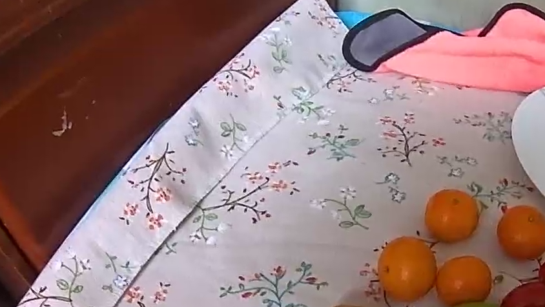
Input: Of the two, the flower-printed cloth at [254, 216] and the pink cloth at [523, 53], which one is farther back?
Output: The pink cloth.
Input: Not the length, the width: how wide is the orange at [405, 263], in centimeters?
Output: 3.1 cm.
